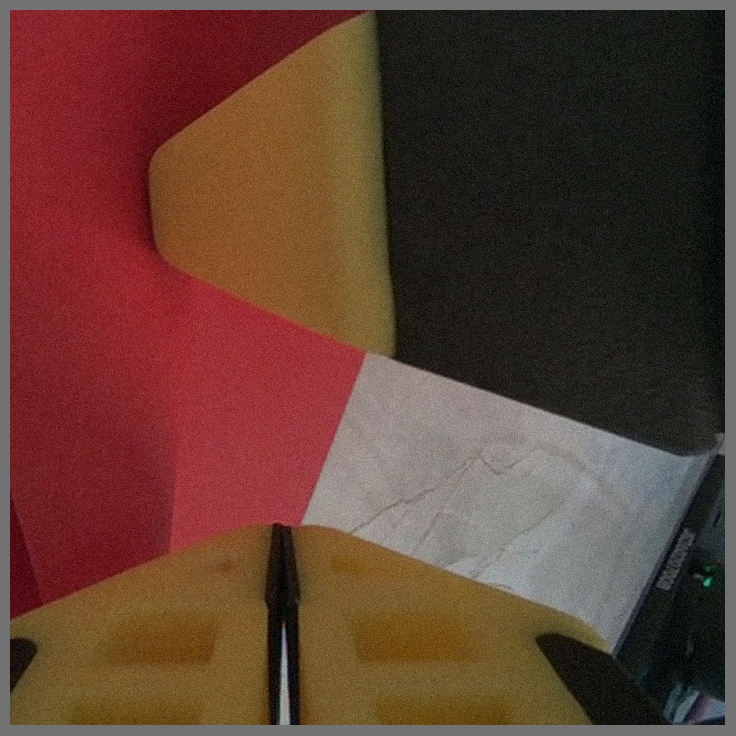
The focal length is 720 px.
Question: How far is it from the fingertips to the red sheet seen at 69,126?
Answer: approximately 6.1 centimeters

